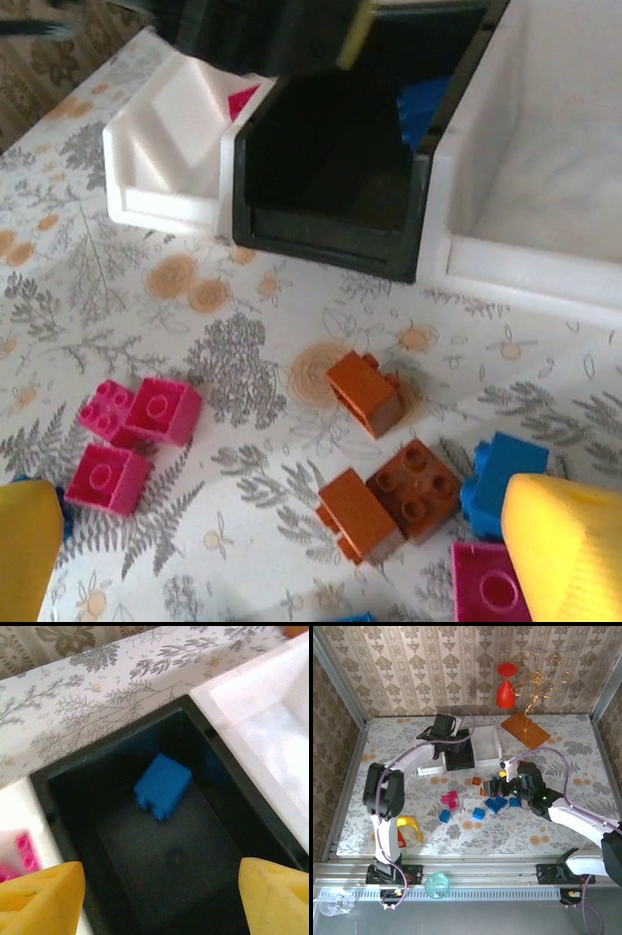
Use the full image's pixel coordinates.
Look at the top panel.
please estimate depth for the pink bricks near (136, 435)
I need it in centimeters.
28.3 centimeters.
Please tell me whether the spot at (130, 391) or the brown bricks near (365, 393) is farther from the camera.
The spot at (130, 391).
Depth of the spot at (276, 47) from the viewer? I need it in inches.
8.0 inches.
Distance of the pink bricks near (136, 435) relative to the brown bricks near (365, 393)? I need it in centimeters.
13.7 centimeters.
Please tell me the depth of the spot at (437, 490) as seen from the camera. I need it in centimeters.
21.6 centimeters.
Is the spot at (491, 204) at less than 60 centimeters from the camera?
Yes.
